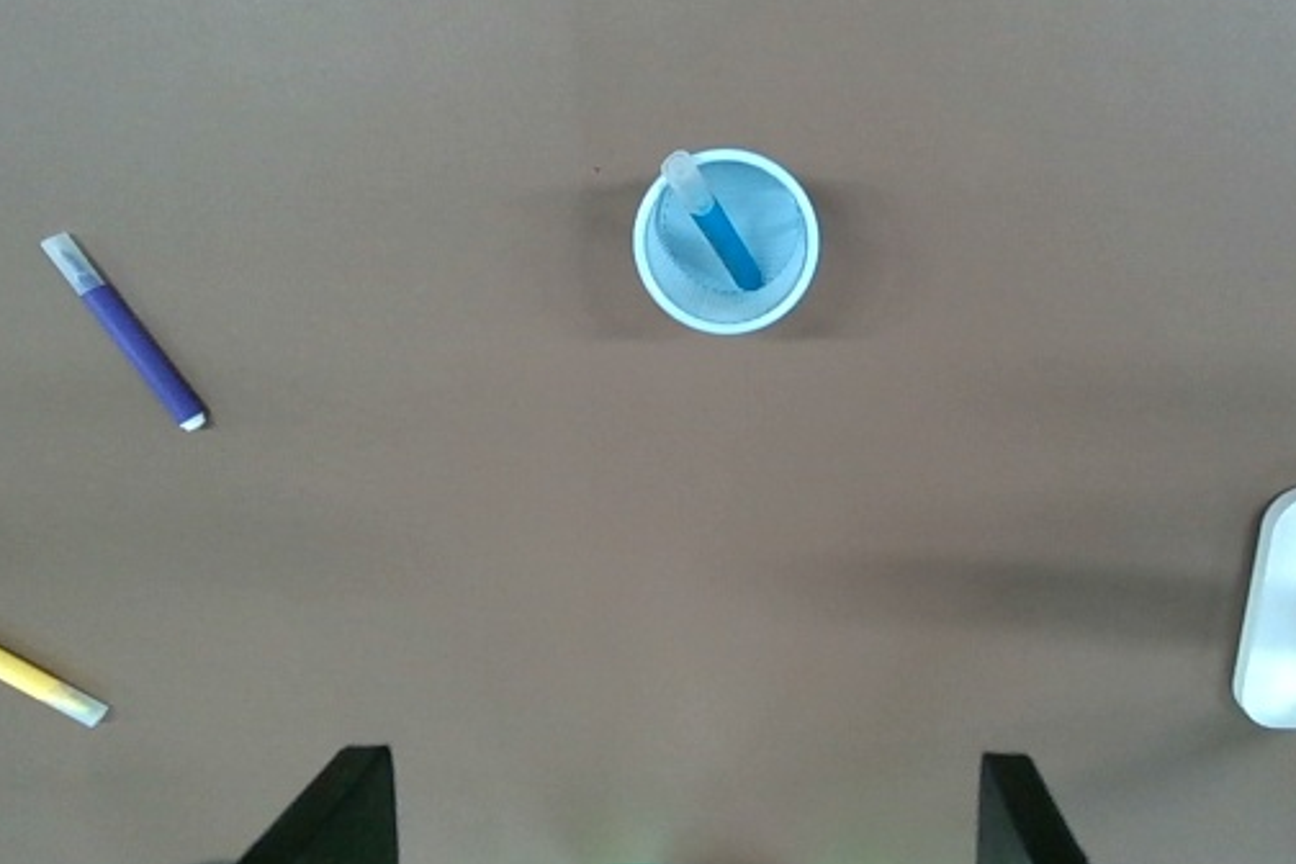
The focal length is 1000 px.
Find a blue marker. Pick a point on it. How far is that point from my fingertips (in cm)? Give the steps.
Where the fingertips would meet: at (696, 777), depth ≈ 16.4 cm
Blue marker: at (101, 297), depth ≈ 58.2 cm
Forward = object depth - fingertip depth = 58.2 - 16.4 = 41.8 cm
Right of the fingertips ≈ -37.9 cm
Down from the fingertips ≈ -13.0 cm
Distance = sqrt(forward^2 + right^2 + down^2) = sqrt(41.8^2 + (-37.9)^2 + (-13.0)^2) = 57.9 cm
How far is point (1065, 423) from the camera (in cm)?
61.5
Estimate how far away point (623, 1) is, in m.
0.54
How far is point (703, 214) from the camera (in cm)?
49.4
